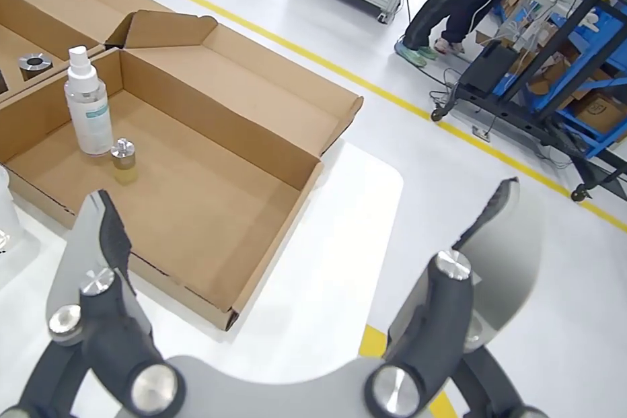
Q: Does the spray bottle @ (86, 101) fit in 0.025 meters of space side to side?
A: no
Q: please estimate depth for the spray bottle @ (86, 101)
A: 33.8 centimeters
